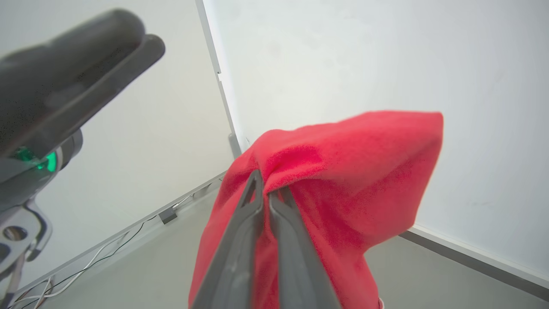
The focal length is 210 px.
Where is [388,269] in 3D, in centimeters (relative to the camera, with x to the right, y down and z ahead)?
(31.7, 27.9, 57.3)

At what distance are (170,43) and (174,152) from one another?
0.37 metres

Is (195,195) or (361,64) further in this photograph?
(195,195)

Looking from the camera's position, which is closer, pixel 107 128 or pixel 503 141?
pixel 503 141

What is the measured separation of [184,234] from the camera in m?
0.79

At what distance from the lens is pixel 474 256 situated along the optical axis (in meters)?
0.49

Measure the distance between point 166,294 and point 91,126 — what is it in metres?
0.54

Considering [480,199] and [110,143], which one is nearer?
[480,199]

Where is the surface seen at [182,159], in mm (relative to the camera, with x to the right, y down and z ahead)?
(-364, -43, 815)

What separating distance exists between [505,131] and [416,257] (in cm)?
39.2

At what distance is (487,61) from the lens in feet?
1.10

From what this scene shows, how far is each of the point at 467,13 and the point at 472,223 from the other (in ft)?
1.46

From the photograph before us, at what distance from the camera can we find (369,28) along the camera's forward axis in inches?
17.48

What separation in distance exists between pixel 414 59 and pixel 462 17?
9.5cm

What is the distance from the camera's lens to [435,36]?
373 mm

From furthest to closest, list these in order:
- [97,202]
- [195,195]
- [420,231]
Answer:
[195,195] > [97,202] > [420,231]

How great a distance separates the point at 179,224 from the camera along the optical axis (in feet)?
2.75

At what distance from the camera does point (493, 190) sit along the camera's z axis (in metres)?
0.42

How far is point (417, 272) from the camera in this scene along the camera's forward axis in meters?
0.55

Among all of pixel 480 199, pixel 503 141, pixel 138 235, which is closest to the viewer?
pixel 503 141

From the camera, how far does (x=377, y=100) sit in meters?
0.51

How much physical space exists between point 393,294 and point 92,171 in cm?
93.4

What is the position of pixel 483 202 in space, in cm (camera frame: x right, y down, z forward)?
(46.1, 7.2, 43.9)
